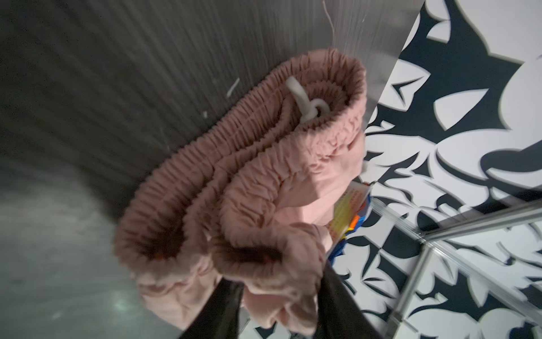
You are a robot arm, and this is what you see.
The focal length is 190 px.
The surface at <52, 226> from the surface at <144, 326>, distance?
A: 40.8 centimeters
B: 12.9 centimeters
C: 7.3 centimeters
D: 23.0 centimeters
B
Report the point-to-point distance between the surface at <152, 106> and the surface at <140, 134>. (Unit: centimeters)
1.1 centimeters
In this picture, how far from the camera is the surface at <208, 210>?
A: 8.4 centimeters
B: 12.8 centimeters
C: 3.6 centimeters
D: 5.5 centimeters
A
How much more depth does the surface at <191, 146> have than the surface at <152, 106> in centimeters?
2.0 centimeters
